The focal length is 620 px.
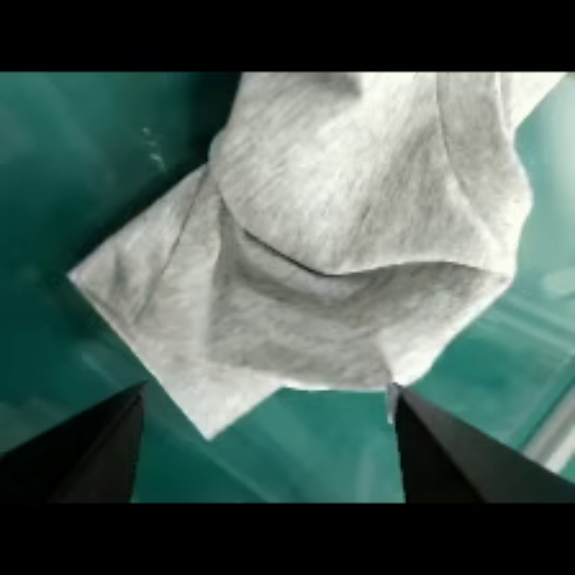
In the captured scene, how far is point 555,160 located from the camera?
8.57 inches

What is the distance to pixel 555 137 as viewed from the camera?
0.696 feet

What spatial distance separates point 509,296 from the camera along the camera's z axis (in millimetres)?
238
